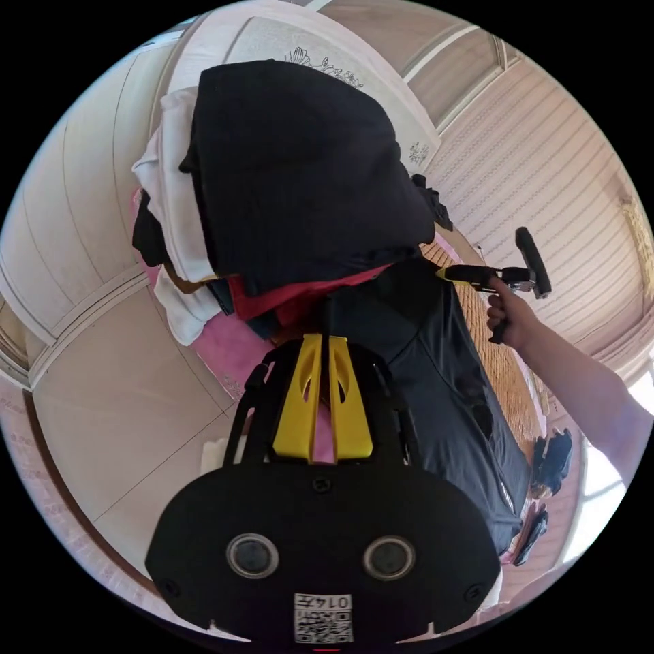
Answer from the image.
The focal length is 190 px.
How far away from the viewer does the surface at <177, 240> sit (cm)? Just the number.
7.3

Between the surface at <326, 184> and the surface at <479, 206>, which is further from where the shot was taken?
surface at <479, 206>

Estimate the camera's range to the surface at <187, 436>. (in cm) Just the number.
53.1

